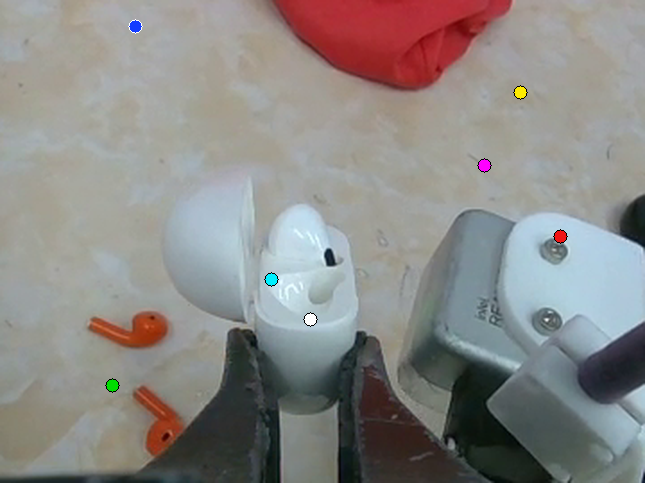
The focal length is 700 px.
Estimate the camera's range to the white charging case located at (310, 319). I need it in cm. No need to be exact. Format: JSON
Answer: {"answer_cm": 13}
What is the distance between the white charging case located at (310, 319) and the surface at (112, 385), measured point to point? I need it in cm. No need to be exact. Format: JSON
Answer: {"answer_cm": 18}
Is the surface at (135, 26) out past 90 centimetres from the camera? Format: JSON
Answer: {"answer": false}
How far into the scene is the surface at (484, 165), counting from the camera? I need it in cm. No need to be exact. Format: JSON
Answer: {"answer_cm": 41}
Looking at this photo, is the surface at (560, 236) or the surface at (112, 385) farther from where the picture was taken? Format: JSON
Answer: {"answer": "surface at (112, 385)"}
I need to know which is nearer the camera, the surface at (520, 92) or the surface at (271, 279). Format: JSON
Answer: {"answer": "surface at (271, 279)"}
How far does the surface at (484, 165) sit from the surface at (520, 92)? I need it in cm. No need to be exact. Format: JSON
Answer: {"answer_cm": 8}
